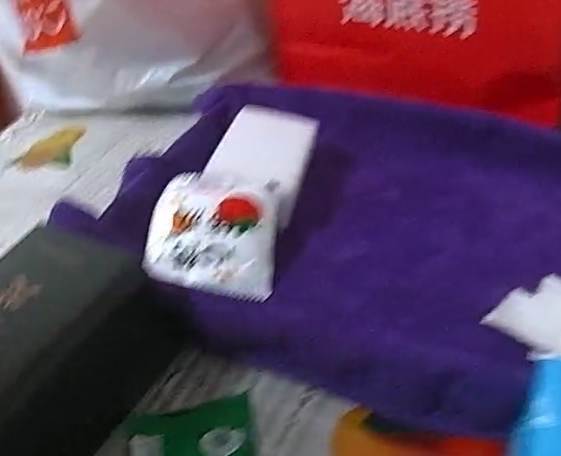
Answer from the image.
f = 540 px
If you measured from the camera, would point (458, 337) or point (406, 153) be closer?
point (458, 337)

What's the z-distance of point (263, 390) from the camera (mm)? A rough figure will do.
223 mm

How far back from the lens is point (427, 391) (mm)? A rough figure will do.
188 mm

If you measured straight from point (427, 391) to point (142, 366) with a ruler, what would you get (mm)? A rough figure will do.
118 mm

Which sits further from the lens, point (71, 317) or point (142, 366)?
point (142, 366)

